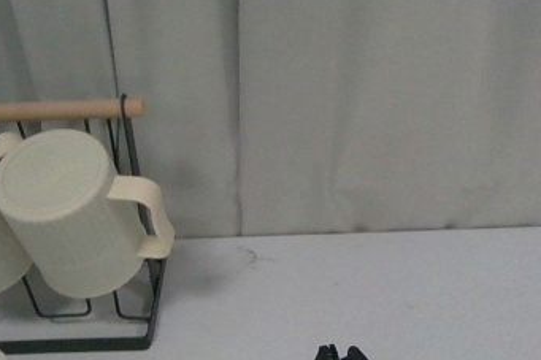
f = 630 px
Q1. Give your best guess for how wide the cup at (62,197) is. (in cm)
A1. Somewhere near 8.0 centimetres.

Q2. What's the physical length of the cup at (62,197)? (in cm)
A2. Around 11.5 centimetres, longest side.

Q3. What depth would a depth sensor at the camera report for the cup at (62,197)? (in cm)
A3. I'd say 38.2 centimetres.

